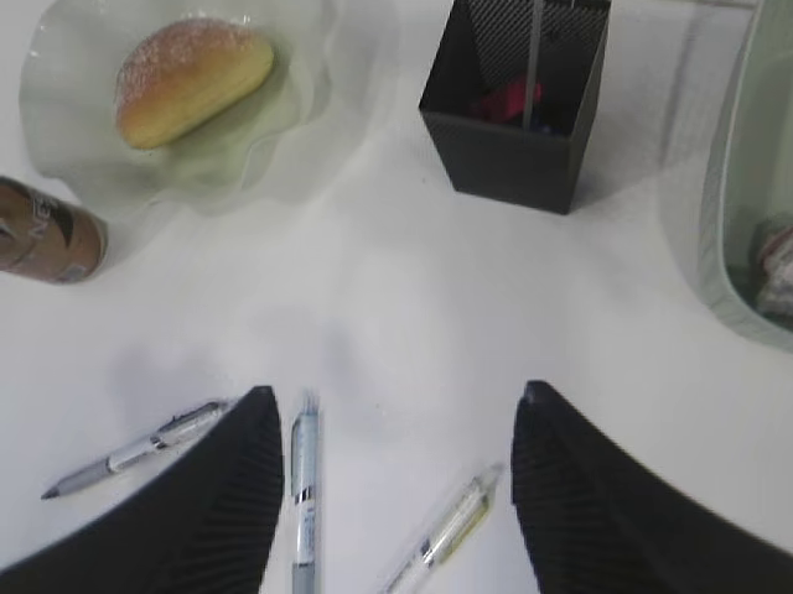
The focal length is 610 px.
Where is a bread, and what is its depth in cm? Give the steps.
Pixel: (200, 64)
Edge pixels: (117, 116), (253, 31)
Size in pixels = √((253 - 117)² + (116 - 31)²) = 160 px
Actual size ≈ 10.4 cm
Depth = focal length · actual size / size in pixels = 610 · 10.4 / 160 = 39.6 cm
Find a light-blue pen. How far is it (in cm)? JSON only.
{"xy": [306, 423], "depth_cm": 36.2}
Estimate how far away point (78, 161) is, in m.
0.414
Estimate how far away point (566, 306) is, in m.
0.350
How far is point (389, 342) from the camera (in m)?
0.370
